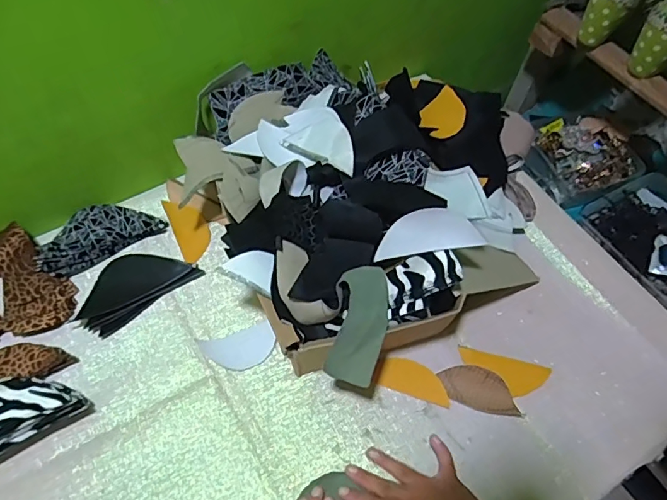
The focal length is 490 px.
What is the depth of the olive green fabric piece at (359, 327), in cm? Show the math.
Edge pixels: (371, 266), (348, 383)
Real span ≈ 11.6 cm
Span in the image = √((371 - 348)² + (383 - 266)²) = 119 px
Distance = focal length · real span / span in the image = 490 · 11.6 / 119 = 47.8 cm
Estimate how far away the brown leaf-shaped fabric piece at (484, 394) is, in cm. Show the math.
Edge pixels: (436, 374), (517, 407)
Real span ≈ 9.9 cm
Span in the image = √((517 - 436)² + (407 - 374)²) = 87 px
Distance = focal length · real span / span in the image = 490 · 9.9 / 87 = 55.8 cm
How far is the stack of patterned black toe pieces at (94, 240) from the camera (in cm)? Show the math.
Edge pixels: (40, 271), (154, 215)
Real span ≈ 15.8 cm
Span in the image = √((154 - 40)² + (271 - 215)²) = 127 px
Distance = focal length · real span / span in the image = 490 · 15.8 / 127 = 61.0 cm
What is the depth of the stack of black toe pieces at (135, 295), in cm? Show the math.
Edge pixels: (74, 319), (204, 272)
Real span ≈ 16.7 cm
Span in the image = √((204 - 74)² + (319 - 272)²) = 138 px
Distance = focal length · real span / span in the image = 490 · 16.7 / 138 = 59.3 cm
